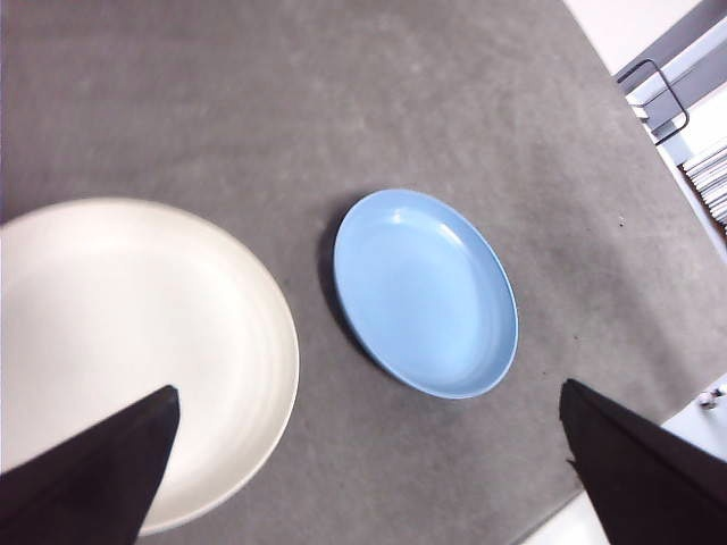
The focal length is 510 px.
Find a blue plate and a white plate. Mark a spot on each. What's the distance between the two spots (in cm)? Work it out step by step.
Blue plate: at (425, 292), depth ≈ 47.5 cm
White plate: at (132, 298), depth ≈ 33.9 cm
Gap across the image ≈ 20.6 cm
Depth gap = 47.5 - 33.9 = 13.6 cm
Distance = sqrt(gap across the image^2 + depth gap^2) = sqrt(20.6^2 + 13.6^2) = 24.7 cm
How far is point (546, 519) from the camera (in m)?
0.448
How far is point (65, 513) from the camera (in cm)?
8.4
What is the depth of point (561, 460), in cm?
48.5
